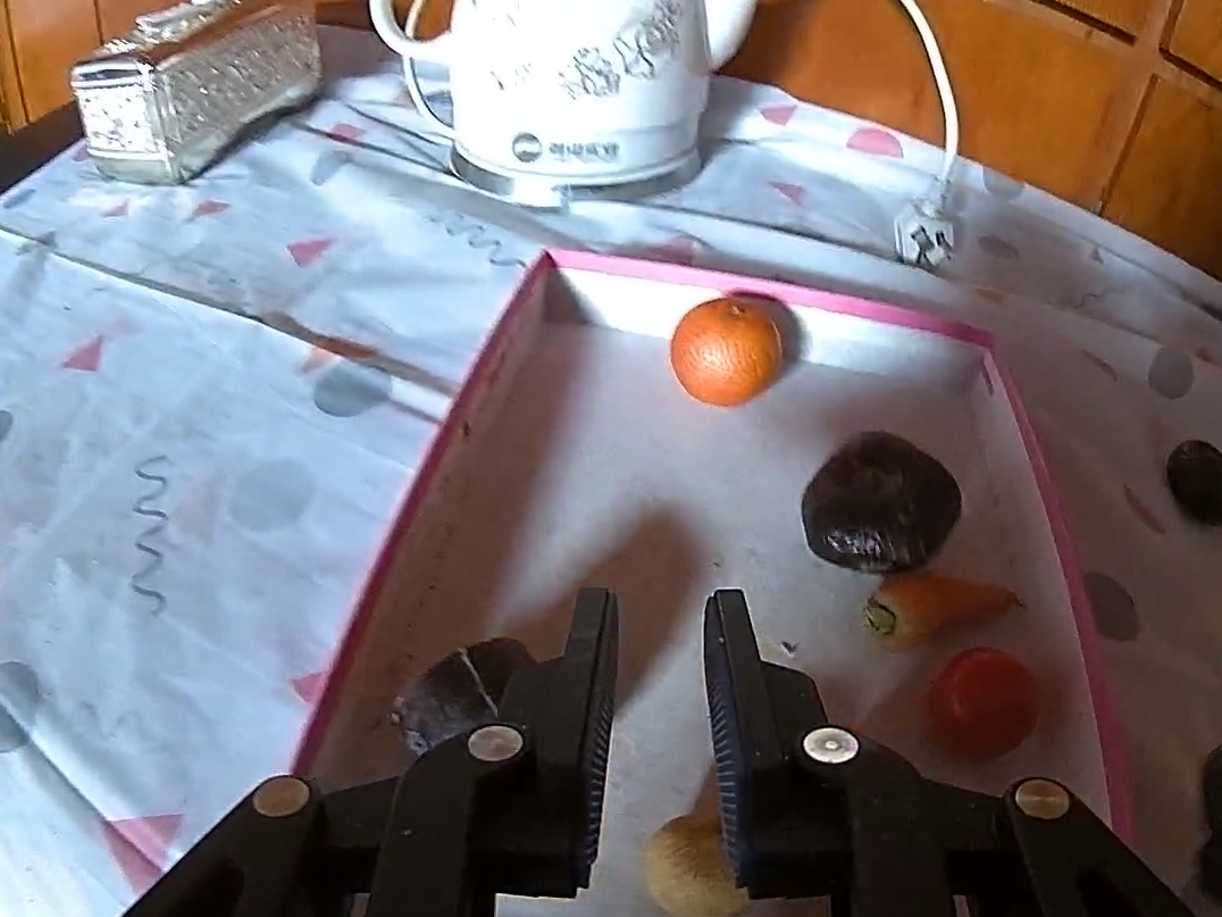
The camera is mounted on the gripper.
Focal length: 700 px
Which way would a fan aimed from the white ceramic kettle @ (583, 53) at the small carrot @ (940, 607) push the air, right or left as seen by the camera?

Right.

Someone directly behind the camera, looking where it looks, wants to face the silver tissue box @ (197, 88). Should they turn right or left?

Left.

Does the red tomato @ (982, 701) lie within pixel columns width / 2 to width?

Yes.

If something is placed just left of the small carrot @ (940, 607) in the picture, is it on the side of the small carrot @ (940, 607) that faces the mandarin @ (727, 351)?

Yes.

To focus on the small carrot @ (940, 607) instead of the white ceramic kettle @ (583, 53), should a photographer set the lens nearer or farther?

Nearer.

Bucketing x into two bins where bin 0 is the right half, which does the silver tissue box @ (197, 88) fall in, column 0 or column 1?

Column 1.

